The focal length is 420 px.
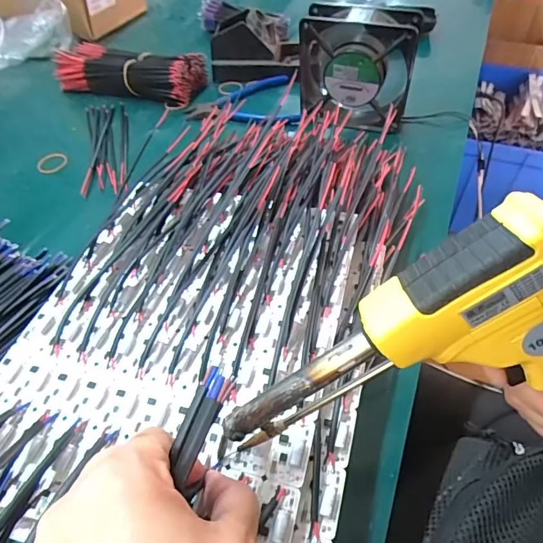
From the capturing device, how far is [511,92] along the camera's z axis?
5.338 feet

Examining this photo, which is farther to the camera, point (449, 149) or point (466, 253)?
point (449, 149)

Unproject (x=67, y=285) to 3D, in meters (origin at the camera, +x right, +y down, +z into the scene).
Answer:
(-0.144, 0.010, 0.299)

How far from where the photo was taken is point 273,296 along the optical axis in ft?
0.936

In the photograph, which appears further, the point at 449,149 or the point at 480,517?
the point at 449,149

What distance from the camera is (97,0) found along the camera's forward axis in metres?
0.691

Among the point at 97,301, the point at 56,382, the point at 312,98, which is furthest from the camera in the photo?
the point at 312,98

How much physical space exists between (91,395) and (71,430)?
0.069 feet

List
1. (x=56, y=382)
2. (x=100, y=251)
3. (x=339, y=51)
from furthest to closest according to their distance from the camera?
(x=339, y=51) → (x=100, y=251) → (x=56, y=382)

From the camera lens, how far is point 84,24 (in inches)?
27.60

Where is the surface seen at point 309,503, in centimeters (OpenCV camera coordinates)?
(1.9, 11.9, 21.8)

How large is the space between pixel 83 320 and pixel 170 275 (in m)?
0.064

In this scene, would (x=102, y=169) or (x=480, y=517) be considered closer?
(x=480, y=517)

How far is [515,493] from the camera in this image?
0.267m

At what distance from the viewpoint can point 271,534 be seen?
0.644 ft

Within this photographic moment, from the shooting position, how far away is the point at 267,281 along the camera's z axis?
29.6cm

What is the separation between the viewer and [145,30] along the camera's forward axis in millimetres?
787

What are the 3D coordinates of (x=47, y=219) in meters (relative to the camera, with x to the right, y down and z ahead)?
(-0.229, -0.054, 0.434)

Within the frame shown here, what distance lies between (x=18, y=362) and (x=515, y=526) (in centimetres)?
31.5

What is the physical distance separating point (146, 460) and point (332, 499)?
11.3cm

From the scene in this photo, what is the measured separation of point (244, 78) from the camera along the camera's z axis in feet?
1.967

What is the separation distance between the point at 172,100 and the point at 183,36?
30.9cm

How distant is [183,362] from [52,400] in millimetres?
77
